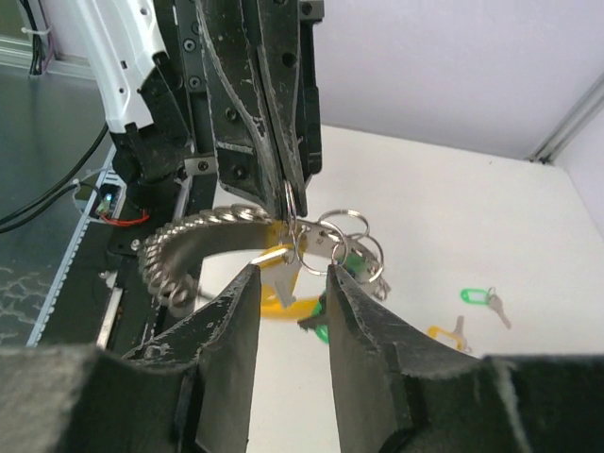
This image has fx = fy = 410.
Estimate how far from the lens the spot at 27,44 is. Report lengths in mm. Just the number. 726
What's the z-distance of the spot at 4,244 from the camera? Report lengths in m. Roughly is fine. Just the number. 0.50
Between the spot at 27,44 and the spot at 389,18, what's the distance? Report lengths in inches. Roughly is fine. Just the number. 25
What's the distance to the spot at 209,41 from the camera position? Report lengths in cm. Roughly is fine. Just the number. 19
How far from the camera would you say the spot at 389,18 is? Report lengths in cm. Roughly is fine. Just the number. 68
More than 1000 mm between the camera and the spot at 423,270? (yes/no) No
